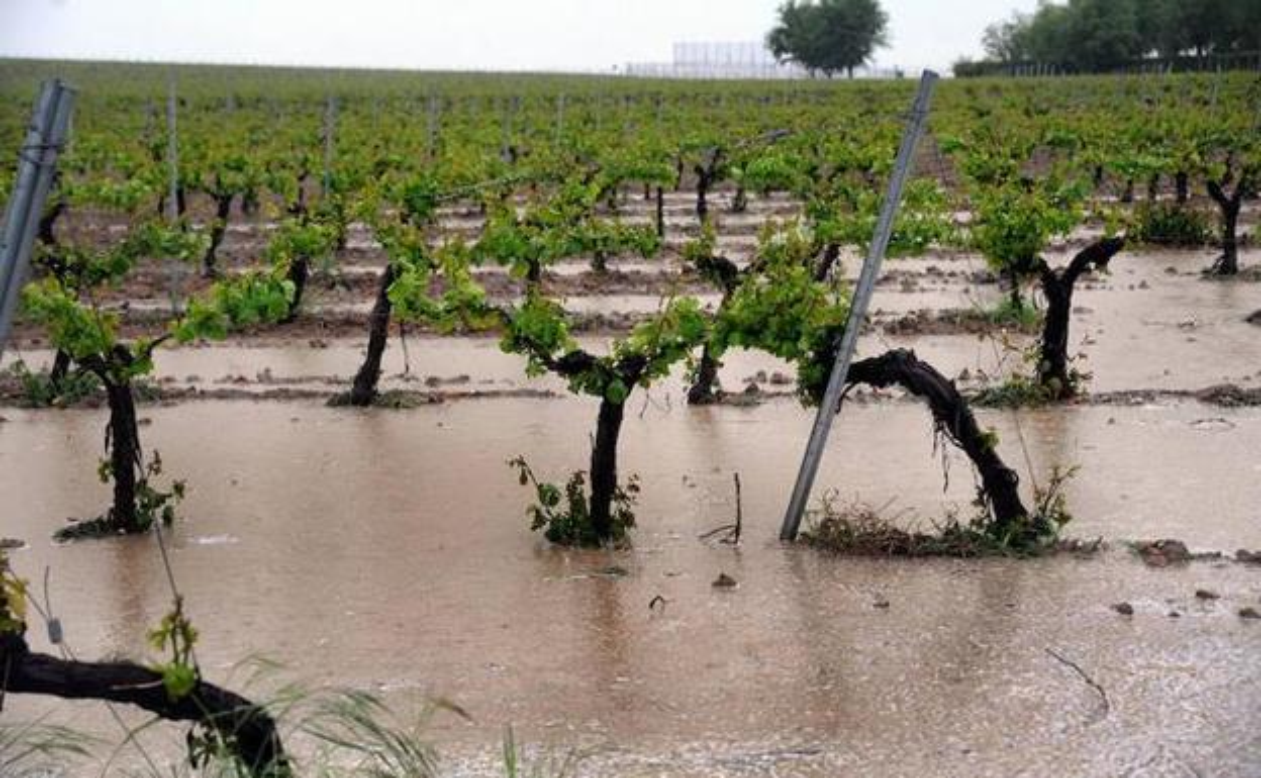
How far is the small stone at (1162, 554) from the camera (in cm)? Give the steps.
Endpoints: (1137, 555), (1189, 549)
Physical size ≈ 26.5 cm
Size in pixels = √((1189 - 1137)² + (555 - 549)²) = 52 px
Focal length ≈ 1620 px
Depth = focal length × physical size / size in pixels = 1620 × 26.5 / 52 = 825.6 cm
